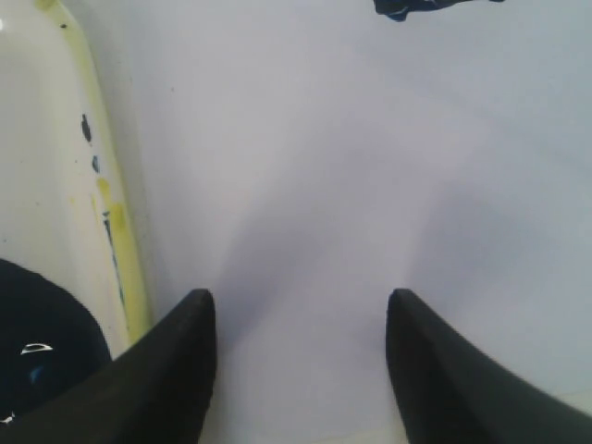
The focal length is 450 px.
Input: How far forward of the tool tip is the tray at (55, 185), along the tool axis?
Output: about 2.7 centimeters
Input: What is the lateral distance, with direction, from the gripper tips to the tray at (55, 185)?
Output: left: 7.2 centimeters
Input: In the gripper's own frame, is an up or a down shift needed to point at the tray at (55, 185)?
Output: up
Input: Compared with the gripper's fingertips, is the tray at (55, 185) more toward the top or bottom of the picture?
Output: top
